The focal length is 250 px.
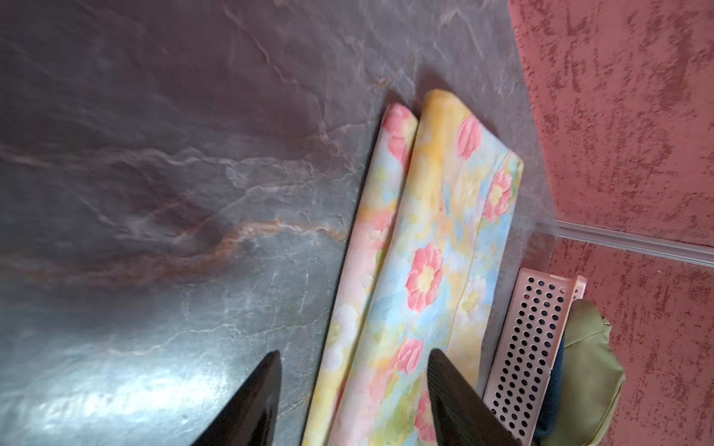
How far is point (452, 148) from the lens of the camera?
0.569 feet

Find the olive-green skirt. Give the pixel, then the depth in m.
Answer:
(591, 355), 0.436 m

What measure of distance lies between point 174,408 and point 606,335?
662mm

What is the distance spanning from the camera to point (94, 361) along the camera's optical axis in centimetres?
8.7

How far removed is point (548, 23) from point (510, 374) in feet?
1.62

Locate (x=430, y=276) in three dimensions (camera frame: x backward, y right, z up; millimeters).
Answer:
(-183, 55, -38)

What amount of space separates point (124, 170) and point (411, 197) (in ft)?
0.44

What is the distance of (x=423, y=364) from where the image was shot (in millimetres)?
212

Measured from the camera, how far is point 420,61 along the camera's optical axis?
0.17 meters

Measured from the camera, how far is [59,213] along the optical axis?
0.07 m

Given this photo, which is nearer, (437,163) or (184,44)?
(184,44)

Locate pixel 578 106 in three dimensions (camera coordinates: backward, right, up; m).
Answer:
(-0.344, 0.308, 0.148)

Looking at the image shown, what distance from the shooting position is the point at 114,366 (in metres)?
0.09

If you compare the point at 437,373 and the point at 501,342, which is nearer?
the point at 437,373

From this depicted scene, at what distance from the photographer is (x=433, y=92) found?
0.16m

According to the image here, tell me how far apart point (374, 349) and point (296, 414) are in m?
0.06

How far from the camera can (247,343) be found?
0.410 ft

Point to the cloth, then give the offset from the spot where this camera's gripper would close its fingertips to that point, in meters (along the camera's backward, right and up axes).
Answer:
(425, 270), offset (-0.082, 0.050, 0.018)

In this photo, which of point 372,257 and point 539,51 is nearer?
point 372,257
